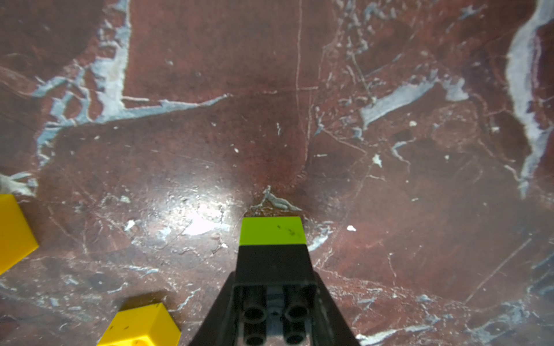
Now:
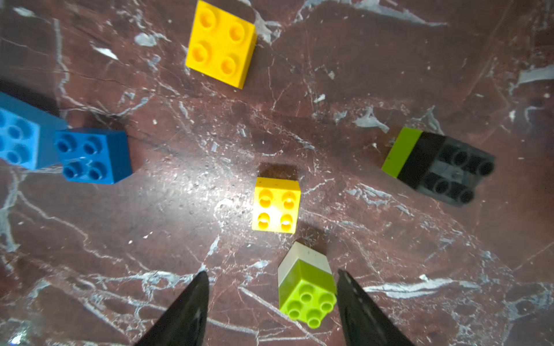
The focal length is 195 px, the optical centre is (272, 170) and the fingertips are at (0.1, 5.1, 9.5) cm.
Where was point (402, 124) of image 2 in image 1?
[242, 216]
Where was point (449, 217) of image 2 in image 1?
[358, 280]
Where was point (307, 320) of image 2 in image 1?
out of view
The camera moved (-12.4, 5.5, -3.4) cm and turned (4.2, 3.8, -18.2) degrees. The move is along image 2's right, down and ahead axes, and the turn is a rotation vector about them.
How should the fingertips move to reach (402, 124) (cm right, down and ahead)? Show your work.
Same point in image 1: (242, 216)
Lens distortion: small
With the camera's turn undone = (242, 216) rotated by (-4.2, -3.8, 18.2) degrees = (212, 218)
Disparity in x = 212 - 402 = -190 px
Pixels from centre = 212 - 272 = -60 px
Depth = (focal length * move right - pixels from centre * move ahead) / disparity = (195 * (-12.4) - (-60) * (-3.4)) / (-190) = (-2418 - 204) / (-190) = -2622 / (-190) = 13.8 cm
Right of the camera ~ 9.2 cm
Down from the camera ~ -3.0 cm
From the fingertips = (right, down, depth) - fingertips = (9.2, -3.0, 13.8) - (0.1, 5.1, 9.5) = (9.1, -8.1, 4.3) cm
Between the fingers? no
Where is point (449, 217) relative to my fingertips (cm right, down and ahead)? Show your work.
Same point in image 1: (358, 280)
Lens distortion: small
With the camera's turn undone = (358, 280) rotated by (-4.2, -3.8, 18.2) degrees = (305, 317)
Disparity in x = 305 - 449 = -144 px
Pixels from centre = 305 - 272 = 33 px
Depth = (focal length * move right - pixels from centre * move ahead) / disparity = (195 * (-12.4) - 33 * (-3.4)) / (-144) = (-2418 - (-112.2)) / (-144) = -2305.8 / (-144) = 16.0 cm
Right of the camera ~ 14.6 cm
Down from the camera ~ 3.6 cm
From the fingertips = (right, down, depth) - fingertips = (14.6, 3.6, 16.0) - (0.1, 5.1, 9.5) = (14.5, -1.5, 6.5) cm
Between the fingers? no
